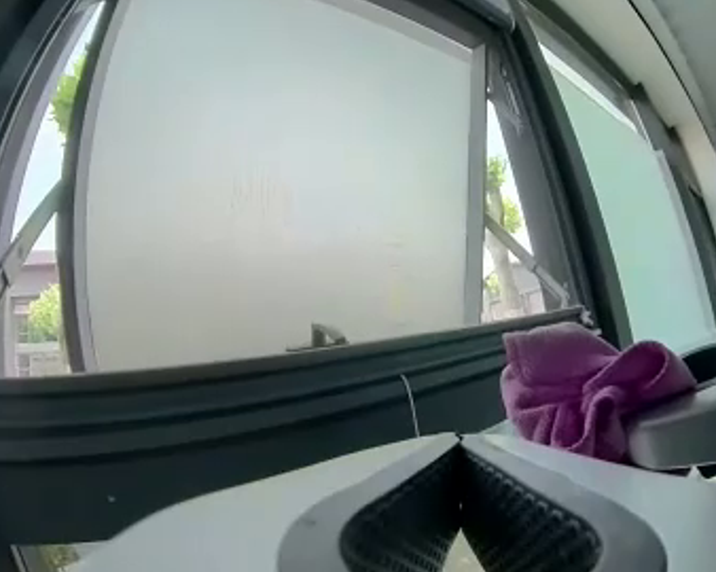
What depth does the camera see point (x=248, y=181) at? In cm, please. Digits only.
50.1
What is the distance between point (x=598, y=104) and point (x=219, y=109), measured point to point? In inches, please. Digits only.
53.3
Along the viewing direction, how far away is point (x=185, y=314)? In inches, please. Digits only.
18.1
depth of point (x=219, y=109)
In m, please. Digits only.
0.485
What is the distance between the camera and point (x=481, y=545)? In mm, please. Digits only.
80
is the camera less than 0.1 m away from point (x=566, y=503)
Yes
